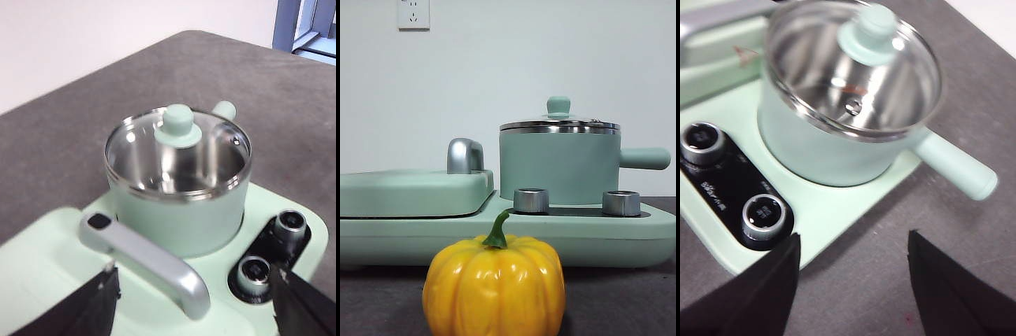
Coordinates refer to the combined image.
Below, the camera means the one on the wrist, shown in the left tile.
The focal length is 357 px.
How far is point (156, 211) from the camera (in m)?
0.339
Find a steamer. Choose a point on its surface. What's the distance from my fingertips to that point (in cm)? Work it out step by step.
Where the fingertips would meet: pixel (198, 275), depth ≈ 12.3 cm
Steamer: pixel (173, 214), depth ≈ 33.7 cm
Forward = object depth - fingertip depth = 33.7 - 12.3 = 21.4 cm
Right of the fingertips ≈ -2.1 cm
Down from the fingertips ≈ -0.7 cm
Total distance = √(forward² + right² + down²) = √(21.4² + (-2.1)² + (-0.7)²) = 21.5 cm
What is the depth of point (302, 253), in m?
0.393
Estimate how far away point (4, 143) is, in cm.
63.2
